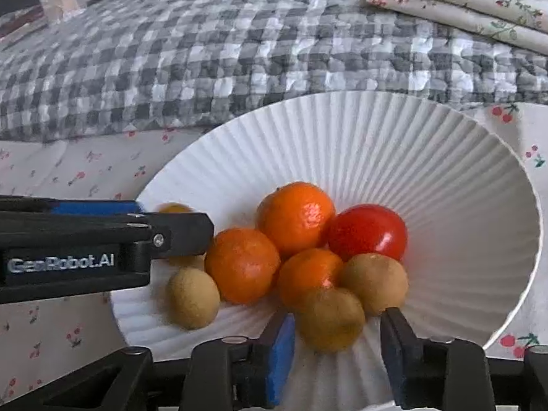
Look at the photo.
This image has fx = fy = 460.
Input: For this photo, is the white ribbed plate located at [414, 156] or the brown fruit located at [331, 315] closer to the camera?
Output: The closer one is the brown fruit.
Input: is the brown fruit located at [331, 315] thinner than 0.5 inches across
Output: no
Input: What distance separates the grey checked blanket located at [194, 39] from the camera? Give it in inches.
Output: Close to 14.7 inches.
Input: What is the distance between the grey checked blanket located at [194, 39] and the brown fruit located at [331, 315], measured point to point? Give it in inches.
Output: I get 11.8 inches.
